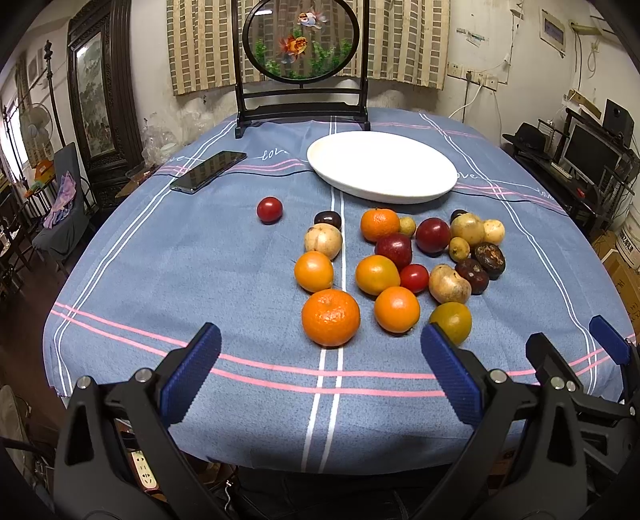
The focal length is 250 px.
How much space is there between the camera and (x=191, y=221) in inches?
12.27

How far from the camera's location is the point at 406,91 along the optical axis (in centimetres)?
104.0

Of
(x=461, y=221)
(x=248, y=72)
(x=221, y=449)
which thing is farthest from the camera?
(x=248, y=72)

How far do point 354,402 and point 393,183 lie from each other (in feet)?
1.05

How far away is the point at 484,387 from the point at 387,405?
0.330 ft

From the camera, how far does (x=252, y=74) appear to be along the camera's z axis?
36.67 inches

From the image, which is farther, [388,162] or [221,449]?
[388,162]

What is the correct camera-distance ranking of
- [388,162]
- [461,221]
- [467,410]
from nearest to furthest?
[467,410], [461,221], [388,162]

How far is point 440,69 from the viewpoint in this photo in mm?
826

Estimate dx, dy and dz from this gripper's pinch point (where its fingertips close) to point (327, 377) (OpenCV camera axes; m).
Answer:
(0.005, 0.053, 0.028)

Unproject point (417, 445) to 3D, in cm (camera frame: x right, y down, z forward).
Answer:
(6.5, 12.7, 11.7)

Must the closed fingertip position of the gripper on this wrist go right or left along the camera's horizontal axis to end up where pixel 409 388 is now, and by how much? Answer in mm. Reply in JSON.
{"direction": "right", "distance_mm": 63}

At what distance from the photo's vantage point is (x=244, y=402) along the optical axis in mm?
144

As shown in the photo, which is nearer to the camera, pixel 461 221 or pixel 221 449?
pixel 221 449

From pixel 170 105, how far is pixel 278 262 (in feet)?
5.01

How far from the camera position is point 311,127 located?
582 millimetres

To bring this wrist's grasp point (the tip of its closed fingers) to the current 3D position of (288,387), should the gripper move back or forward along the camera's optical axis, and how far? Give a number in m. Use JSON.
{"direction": "forward", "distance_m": 0.023}

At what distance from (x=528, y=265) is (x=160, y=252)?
0.49m

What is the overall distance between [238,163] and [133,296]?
317 millimetres

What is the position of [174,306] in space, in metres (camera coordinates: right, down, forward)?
(-0.146, 0.053, 0.213)

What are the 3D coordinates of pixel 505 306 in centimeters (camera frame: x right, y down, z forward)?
(20.1, 5.7, 20.5)

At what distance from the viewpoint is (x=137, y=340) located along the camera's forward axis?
6.71 inches

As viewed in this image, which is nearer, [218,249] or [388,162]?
[218,249]

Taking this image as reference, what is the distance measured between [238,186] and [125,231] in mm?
201

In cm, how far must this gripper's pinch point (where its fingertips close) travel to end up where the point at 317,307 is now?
4.9

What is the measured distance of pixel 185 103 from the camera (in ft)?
3.63

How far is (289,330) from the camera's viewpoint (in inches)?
7.95
